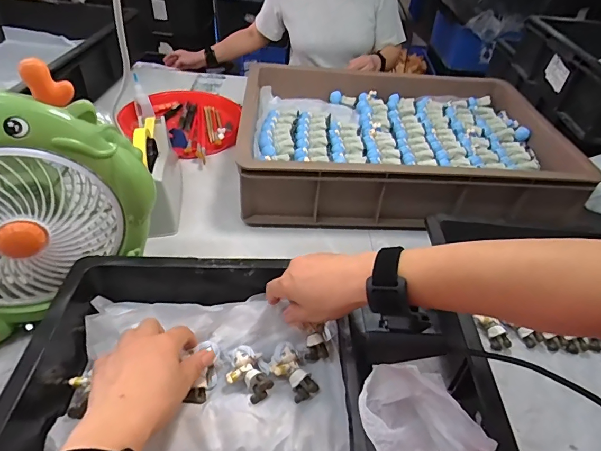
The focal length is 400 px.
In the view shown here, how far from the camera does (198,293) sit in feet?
1.58

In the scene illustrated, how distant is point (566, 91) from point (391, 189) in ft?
1.13

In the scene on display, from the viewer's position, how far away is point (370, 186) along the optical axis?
587 millimetres

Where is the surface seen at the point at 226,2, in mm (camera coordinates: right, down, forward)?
(-322, -974, 1747)

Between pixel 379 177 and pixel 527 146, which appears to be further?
pixel 527 146

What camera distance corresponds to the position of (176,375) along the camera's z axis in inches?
13.33

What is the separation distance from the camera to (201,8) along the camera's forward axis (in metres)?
1.80

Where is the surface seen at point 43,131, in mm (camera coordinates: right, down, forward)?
(-230, -84, 369)

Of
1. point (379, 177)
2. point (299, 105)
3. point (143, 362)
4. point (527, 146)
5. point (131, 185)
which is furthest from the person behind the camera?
point (299, 105)

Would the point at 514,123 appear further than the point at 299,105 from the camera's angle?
No

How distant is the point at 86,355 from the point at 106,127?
23.1cm

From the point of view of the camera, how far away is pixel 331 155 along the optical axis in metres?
0.66

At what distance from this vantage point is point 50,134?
37.3 cm

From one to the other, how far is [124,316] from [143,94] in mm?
515

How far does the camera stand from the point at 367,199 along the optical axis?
0.61 m

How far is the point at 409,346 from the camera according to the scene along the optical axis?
0.33 metres

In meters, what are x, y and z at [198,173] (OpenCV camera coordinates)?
(-0.182, -0.093, 0.721)

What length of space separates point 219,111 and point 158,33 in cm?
133.1

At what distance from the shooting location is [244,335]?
449 millimetres

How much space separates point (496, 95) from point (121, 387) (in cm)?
78.3

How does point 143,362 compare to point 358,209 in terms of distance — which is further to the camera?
point 358,209

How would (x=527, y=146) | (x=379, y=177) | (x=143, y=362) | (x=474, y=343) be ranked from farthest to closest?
(x=527, y=146) → (x=379, y=177) → (x=474, y=343) → (x=143, y=362)

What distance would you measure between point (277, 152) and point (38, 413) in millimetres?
457
